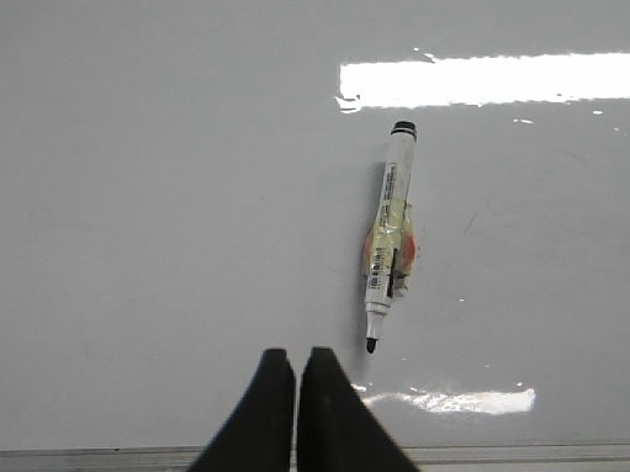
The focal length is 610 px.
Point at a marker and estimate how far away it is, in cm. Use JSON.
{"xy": [388, 222], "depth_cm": 34.4}
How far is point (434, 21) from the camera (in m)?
0.423
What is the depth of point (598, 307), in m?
0.352
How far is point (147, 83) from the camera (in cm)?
40.2
